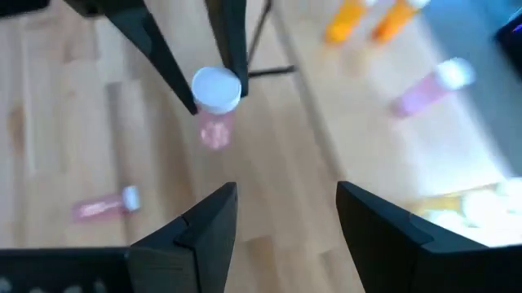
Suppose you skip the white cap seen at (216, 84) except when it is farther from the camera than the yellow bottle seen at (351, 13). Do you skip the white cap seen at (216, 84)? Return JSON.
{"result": "yes"}
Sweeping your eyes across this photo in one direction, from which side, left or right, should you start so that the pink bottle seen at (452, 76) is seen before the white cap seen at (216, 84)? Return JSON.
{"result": "right"}
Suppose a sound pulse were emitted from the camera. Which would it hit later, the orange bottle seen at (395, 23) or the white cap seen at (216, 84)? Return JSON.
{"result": "the orange bottle"}
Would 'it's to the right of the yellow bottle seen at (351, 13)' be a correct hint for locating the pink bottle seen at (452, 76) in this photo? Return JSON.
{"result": "yes"}
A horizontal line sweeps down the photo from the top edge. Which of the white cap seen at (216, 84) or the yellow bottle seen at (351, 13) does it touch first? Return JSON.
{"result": "the yellow bottle"}
